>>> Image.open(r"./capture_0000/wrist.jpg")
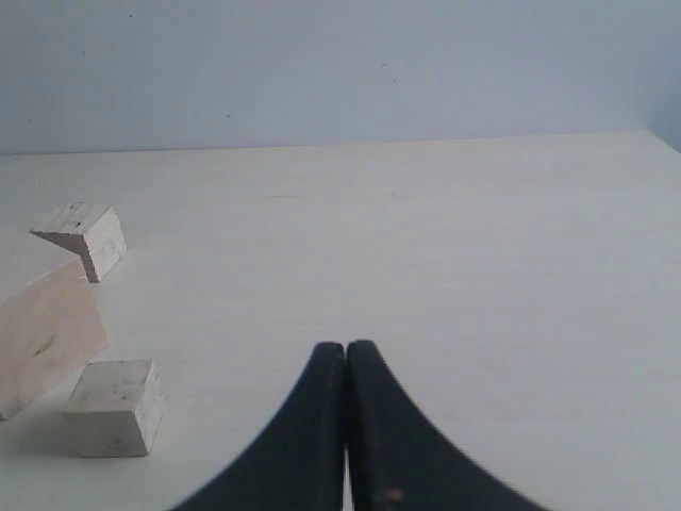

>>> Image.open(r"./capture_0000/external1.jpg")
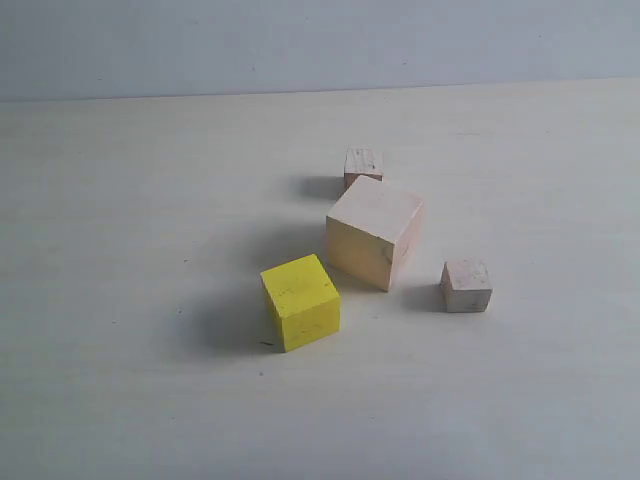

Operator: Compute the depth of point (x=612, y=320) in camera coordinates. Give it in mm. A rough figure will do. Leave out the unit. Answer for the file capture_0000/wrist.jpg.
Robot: 390
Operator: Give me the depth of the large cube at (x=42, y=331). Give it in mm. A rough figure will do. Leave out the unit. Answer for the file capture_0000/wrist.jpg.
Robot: 336
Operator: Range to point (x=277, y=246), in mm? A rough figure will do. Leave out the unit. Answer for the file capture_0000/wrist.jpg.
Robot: 487
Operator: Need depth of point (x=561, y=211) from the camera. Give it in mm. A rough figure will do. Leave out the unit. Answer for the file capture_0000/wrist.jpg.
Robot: 527
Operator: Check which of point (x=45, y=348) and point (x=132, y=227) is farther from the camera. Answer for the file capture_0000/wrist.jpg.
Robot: point (x=132, y=227)
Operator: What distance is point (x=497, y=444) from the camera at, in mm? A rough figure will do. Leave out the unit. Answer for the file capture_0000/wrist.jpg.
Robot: 305
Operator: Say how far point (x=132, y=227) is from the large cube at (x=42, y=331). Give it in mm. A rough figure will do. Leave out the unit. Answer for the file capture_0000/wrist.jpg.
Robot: 201
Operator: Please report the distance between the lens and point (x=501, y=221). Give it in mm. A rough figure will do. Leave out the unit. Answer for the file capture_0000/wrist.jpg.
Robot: 512
